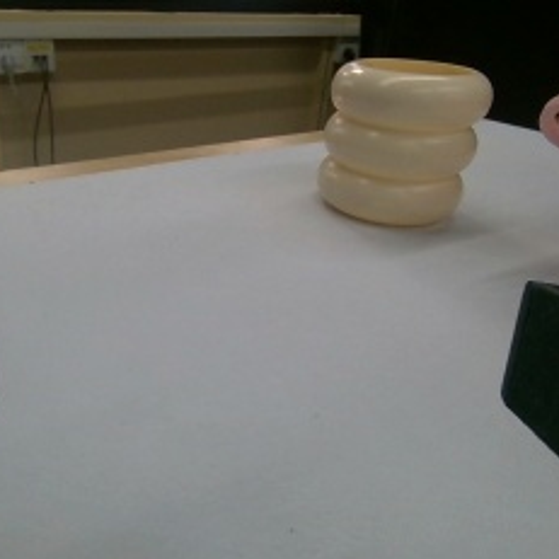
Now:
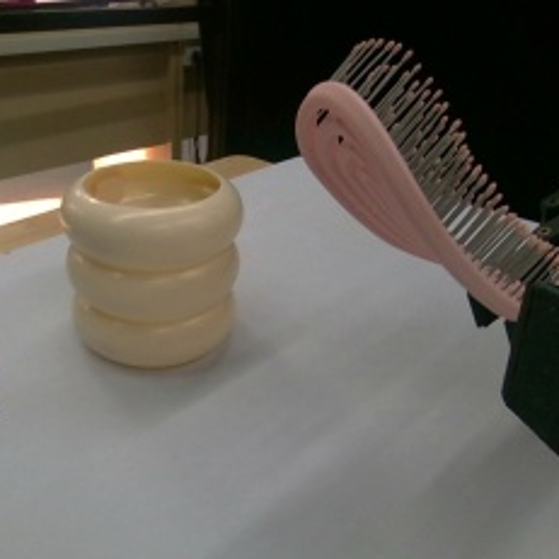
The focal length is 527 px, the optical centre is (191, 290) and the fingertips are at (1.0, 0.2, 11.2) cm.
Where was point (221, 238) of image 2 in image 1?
[471, 111]
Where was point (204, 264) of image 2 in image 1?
[449, 135]
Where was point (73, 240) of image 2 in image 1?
[341, 103]
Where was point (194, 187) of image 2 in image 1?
[448, 70]
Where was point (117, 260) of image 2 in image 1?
[379, 118]
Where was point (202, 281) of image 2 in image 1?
[443, 150]
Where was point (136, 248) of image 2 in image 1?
[398, 108]
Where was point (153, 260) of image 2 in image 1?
[410, 121]
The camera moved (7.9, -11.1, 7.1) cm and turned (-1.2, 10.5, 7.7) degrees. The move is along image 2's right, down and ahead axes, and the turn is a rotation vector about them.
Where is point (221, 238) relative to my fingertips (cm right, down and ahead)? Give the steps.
Match in image 1: (471, 111)
Lens distortion: small
Without the rotation = (471, 111) rotated by (1.2, -10.5, -7.7) degrees = (334, 84)
Parallax in y = 84 − 238 = -154 px
Pixels from centre = 84 − 290 = -206 px
Depth = (focal length × move down − pixels from centre × move ahead) / parallax = (527 × (-11.1) − (-206) × 7.1) / (-154) = (-5849.7 − (-1462.6)) / (-154) = -4387.1 / (-154) = 28.5 cm
Right of the camera = (x − centre x) × depth / focal length = (221 − 191) × 28.5 / 527 = 1.6 cm
Down from the camera = (y − centre y) × depth / focal length = (238 − 290) × 28.5 / 527 = -2.8 cm
From the fingertips = (right, down, depth) − fingertips = (1.6, -2.8, 28.5) − (1.0, 0.2, 11.2) = (0.6, -3.0, 17.3) cm
Between the fingers? no
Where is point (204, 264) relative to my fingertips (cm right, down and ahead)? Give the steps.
Match in image 1: (449, 135)
Lens distortion: small
Without the rotation = (449, 135) rotated by (1.2, -10.5, -7.7) degrees = (318, 108)
Parallax in y = 108 − 264 = -156 px
Pixels from centre = 108 − 290 = -182 px
Depth = (focal length × move down − pixels from centre × move ahead) / parallax = (527 × (-11.1) − (-182) × 7.1) / (-156) = (-5849.7 − (-1292.2)) / (-156) = -4557.5 / (-156) = 29.2 cm
Right of the camera = (x − centre x) × depth / focal length = (204 − 191) × 29.2 / 527 = 0.7 cm
Down from the camera = (y − centre y) × depth / focal length = (264 − 290) × 29.2 / 527 = -1.4 cm
From the fingertips = (right, down, depth) − fingertips = (0.7, -1.4, 29.2) − (1.0, 0.2, 11.2) = (-0.3, -1.6, 18.0) cm
Between the fingers? no
